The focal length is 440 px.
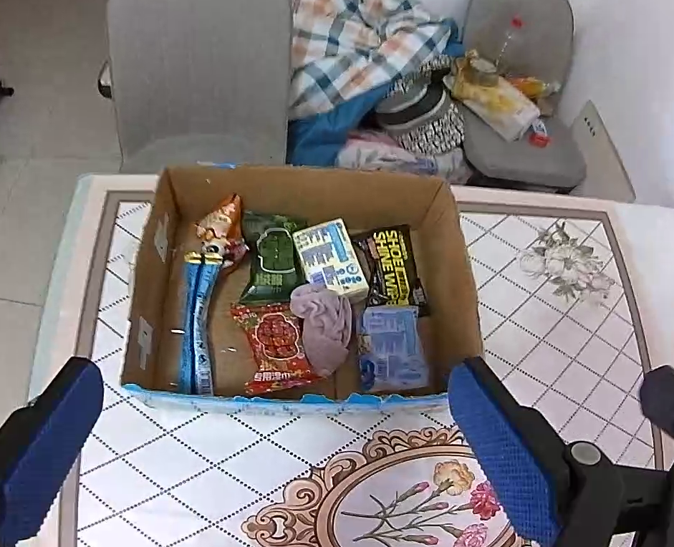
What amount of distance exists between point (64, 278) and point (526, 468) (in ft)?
1.756

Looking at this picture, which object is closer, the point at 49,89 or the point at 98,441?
the point at 98,441

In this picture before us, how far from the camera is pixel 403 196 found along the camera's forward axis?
50.4 centimetres

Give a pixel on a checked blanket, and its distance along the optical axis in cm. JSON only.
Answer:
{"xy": [357, 32], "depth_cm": 96.0}

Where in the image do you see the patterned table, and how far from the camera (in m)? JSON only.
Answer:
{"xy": [242, 463], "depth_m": 0.417}

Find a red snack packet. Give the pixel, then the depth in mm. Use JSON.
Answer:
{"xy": [274, 349], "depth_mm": 436}

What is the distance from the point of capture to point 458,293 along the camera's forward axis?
449mm

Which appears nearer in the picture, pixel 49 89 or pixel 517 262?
pixel 517 262

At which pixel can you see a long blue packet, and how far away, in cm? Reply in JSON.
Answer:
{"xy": [197, 320], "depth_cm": 42.9}

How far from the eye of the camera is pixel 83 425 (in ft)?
0.300

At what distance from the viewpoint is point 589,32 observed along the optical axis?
40.26 inches

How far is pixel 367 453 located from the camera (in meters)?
0.444

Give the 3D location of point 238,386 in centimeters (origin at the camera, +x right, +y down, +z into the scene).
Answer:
(-10.0, 11.9, 44.1)

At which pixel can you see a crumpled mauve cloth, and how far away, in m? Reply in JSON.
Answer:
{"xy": [324, 327], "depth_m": 0.430}

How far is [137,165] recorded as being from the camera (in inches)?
34.00

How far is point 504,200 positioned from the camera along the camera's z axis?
0.629 metres

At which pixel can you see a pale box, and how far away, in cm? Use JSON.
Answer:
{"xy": [331, 258], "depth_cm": 47.8}

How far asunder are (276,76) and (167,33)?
23.6cm

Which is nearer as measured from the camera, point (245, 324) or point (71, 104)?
point (245, 324)

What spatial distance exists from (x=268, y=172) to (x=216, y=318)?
170 mm

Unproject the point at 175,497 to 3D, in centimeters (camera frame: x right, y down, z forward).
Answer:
(-15.6, 23.5, 38.8)

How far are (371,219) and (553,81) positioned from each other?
1.028 m

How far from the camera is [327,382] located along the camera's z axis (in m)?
0.461
